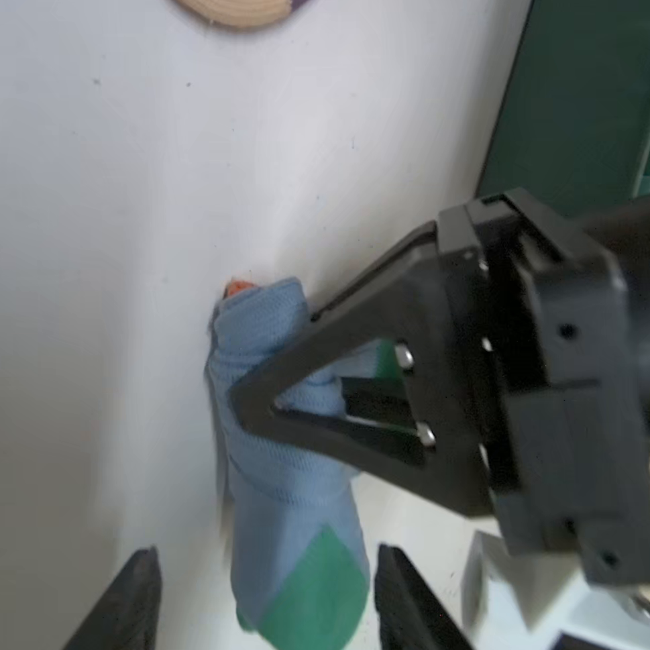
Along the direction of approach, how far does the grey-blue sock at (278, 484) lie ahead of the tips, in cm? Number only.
5.0
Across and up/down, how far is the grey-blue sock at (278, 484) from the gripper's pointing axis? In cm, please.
0.6 to the right, then 2.7 down
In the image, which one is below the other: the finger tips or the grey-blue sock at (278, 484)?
the finger tips
